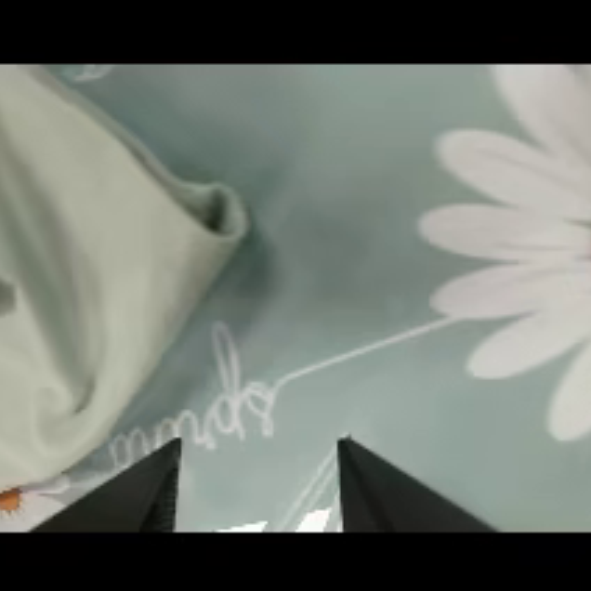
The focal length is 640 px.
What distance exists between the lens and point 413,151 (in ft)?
0.592

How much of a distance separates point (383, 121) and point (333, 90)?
0.016 meters

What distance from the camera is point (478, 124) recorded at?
0.170m

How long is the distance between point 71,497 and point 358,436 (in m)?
0.169

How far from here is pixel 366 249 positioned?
0.196 meters

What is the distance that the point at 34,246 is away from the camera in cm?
25.0

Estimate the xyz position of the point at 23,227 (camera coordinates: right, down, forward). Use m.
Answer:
(-0.107, -0.027, 0.248)

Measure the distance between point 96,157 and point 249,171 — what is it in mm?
59

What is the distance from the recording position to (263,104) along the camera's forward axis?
0.627 ft

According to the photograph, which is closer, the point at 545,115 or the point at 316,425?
the point at 545,115

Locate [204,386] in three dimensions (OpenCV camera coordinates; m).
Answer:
(-0.035, 0.035, 0.245)

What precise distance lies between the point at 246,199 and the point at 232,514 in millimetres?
139

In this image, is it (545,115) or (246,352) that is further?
(246,352)

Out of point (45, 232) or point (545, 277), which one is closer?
point (545, 277)

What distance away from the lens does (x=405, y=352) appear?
0.669ft

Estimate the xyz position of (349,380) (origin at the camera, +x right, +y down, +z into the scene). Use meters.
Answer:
(0.018, 0.029, 0.217)

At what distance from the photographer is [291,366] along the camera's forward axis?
0.736ft

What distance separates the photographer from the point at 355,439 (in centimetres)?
22.5

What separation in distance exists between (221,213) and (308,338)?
0.167ft

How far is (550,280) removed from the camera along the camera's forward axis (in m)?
0.177
